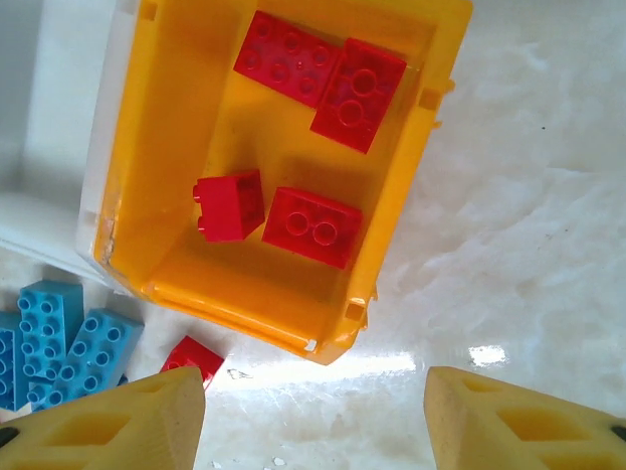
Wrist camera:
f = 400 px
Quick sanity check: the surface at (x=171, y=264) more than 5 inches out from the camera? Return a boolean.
True
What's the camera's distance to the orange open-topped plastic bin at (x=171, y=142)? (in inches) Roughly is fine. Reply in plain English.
It's 8 inches away.
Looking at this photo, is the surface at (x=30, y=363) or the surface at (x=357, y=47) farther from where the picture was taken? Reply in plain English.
The surface at (x=30, y=363), by depth.
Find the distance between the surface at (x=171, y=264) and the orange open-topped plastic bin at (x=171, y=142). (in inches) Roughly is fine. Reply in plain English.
About 3 inches, straight-line.
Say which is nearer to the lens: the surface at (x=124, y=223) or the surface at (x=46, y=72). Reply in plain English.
The surface at (x=124, y=223) is the nearer one.
